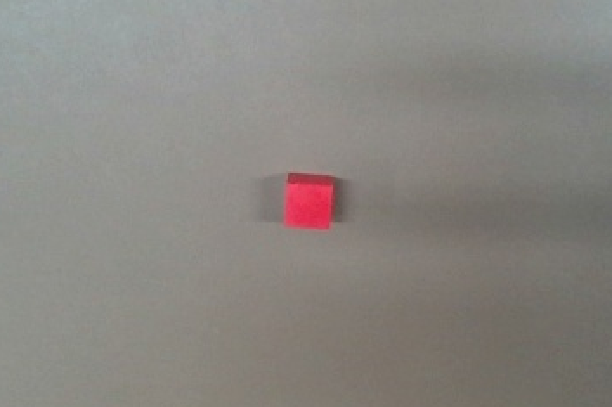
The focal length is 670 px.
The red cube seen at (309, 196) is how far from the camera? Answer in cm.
50.2
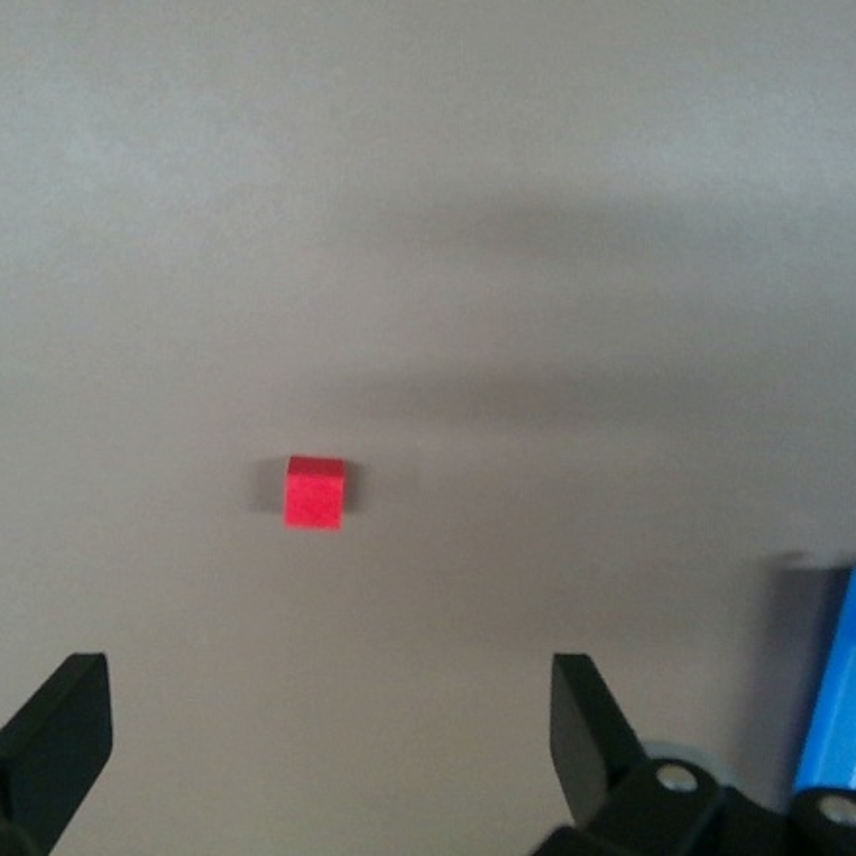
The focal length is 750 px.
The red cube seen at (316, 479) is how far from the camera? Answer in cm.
45.6
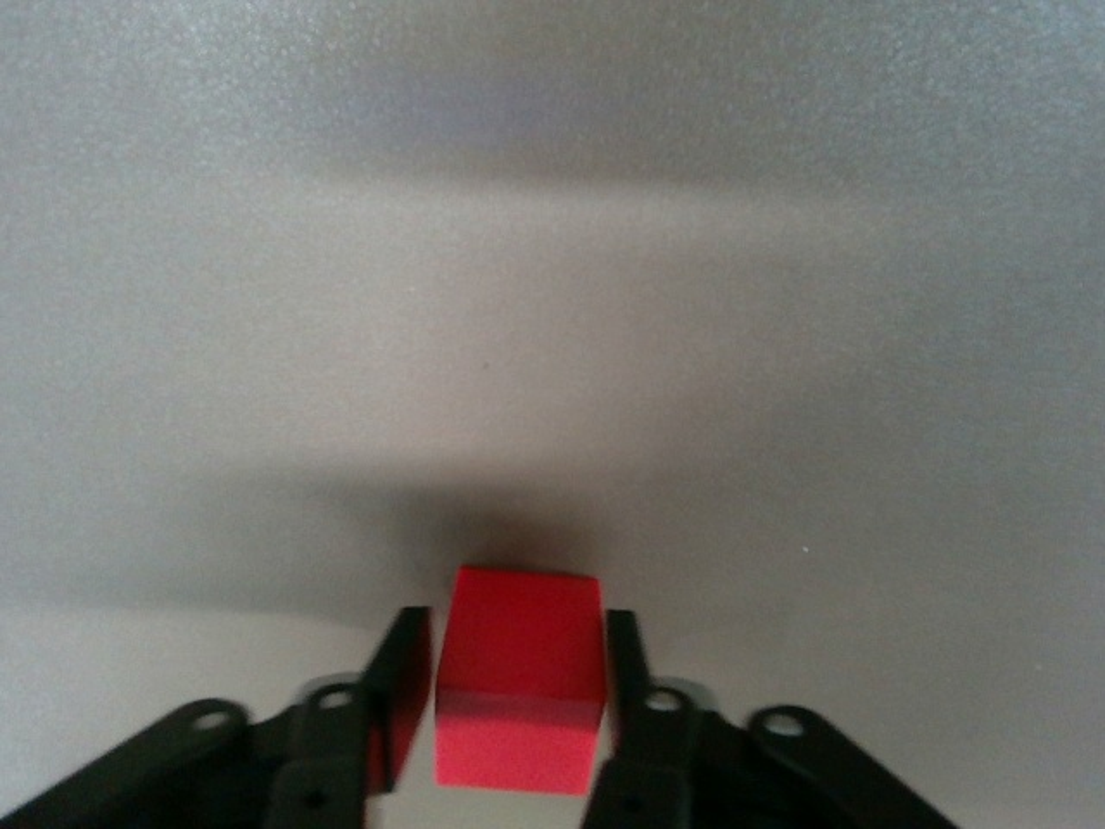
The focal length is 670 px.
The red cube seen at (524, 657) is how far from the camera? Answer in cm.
13.8
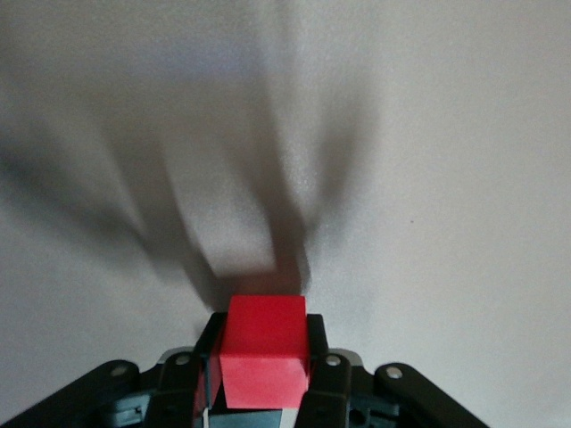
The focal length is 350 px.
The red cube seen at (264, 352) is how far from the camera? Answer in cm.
12.9
